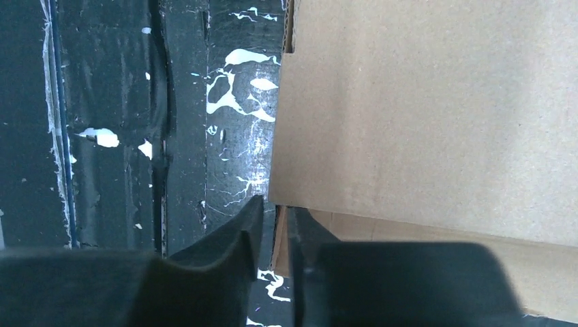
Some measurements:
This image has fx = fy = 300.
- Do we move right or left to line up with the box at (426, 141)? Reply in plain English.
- The box at (426, 141) is positioned to the gripper's right.
